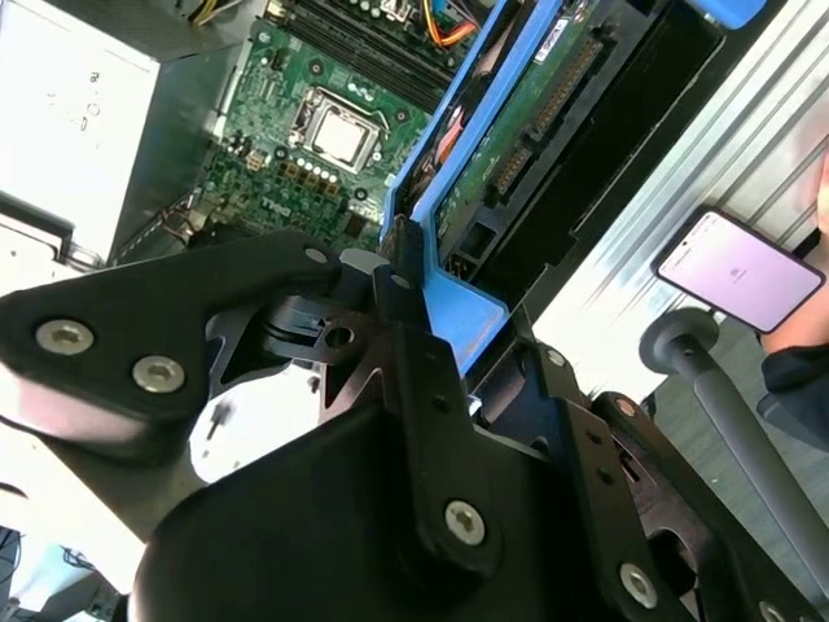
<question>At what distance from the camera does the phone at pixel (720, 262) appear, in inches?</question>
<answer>About 19.0 in</answer>
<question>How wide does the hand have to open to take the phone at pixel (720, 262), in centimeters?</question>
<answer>About 7.9 cm</answer>
